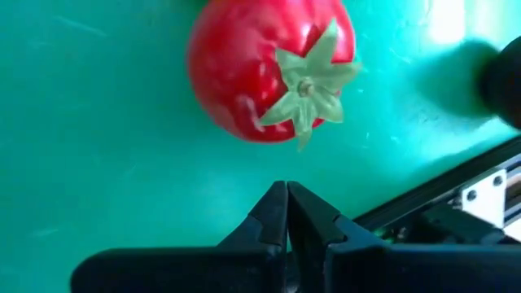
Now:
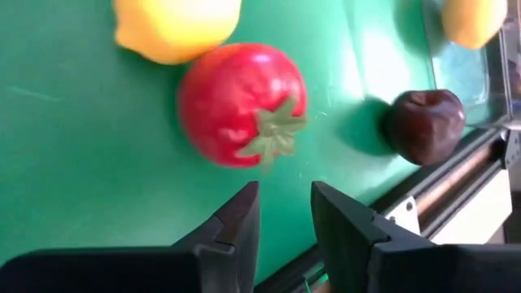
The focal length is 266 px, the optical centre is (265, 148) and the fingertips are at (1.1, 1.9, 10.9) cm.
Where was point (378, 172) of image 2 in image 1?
[464, 136]
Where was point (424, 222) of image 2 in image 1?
[512, 199]
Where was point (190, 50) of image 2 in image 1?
out of view
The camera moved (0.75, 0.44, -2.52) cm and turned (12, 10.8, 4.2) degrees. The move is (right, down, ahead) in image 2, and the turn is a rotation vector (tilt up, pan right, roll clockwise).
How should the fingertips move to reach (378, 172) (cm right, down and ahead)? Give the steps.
Same point in image 1: (464, 136)
Lens distortion: small, but the point shifts too little to triangulate reliably
Depth ≈ 27.2 cm
Right of the camera ≈ 11.7 cm
Down from the camera ≈ 2.5 cm
From the fingertips = (right, down, depth) - fingertips = (11.7, 2.5, 27.2) - (1.1, 1.9, 10.9) = (10.6, 0.6, 16.3) cm
If I closed now, would that point be between the fingertips? no
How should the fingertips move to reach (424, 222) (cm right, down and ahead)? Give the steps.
Same point in image 1: (512, 199)
Lens distortion: small
With the camera's turn undone = (512, 199) rotated by (-12, -10.8, -4.2) degrees = (446, 233)
Parallax in x = 446 - 424 = 22 px
Pixels from centre = 446 - 265 = 181 px
Depth = (focal length · move right - pixels from centre · move ahead) / parallax = (266 · 0.75 - 181 · (-2.52)) / 22 = (199.5 - (-456.12)) / 22 = 655.62 / 22 = 29.8 cm
Right of the camera ≈ 18.0 cm
Down from the camera ≈ 8.5 cm
From the fingertips = (right, down, depth) - fingertips = (18.0, 8.5, 29.8) - (1.1, 1.9, 10.9) = (16.9, 6.6, 18.9) cm
If I closed now, would that point be between the fingertips? no
